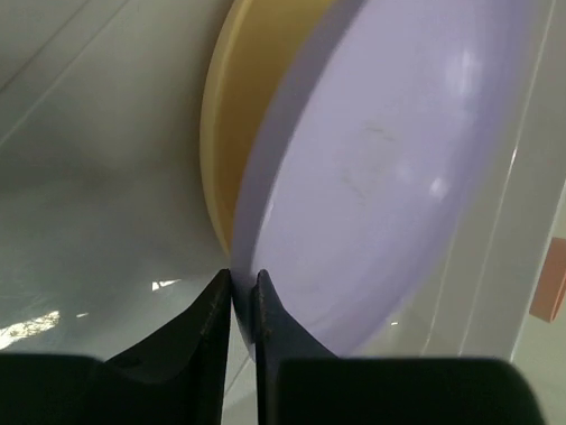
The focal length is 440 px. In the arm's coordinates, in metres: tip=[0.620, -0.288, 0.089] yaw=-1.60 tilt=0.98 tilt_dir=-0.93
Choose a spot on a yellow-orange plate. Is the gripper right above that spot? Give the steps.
Yellow-orange plate: pixel (250, 99)
Spot straight below the gripper: (143, 234)
Offset right in the image ≈ 0.040 m
Offset up in the image ≈ 0.053 m
Image right, in the arm's axes = (cos(yaw), sin(yaw)) = (cos(-1.60), sin(-1.60)) = (-0.029, -1.000)
Image up, in the arm's axes = (-sin(yaw), cos(yaw)) = (1.000, -0.029)
Move = offset right × image right + offset up × image up = 0.040 × (-0.029, -1.000) + 0.053 × (1.000, -0.029) = (0.052, -0.042) m
Target = tip + move = (0.620, -0.288) + (0.052, -0.042) = (0.672, -0.330) m
Distance to move = √(0.052² + (-0.042)²) = 0.067 m
Lined up (within 0.02 m)? 0.067 ≥ 0.02, so no
